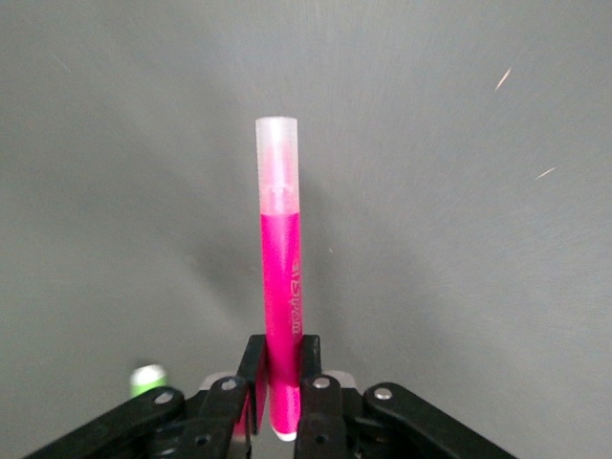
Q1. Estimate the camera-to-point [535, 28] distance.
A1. 18.1 centimetres

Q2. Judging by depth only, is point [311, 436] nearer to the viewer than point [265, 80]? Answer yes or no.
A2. yes

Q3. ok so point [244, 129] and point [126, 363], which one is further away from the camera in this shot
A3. point [126, 363]

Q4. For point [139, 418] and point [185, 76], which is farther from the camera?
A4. point [185, 76]

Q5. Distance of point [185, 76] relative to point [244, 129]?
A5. 4.4 centimetres

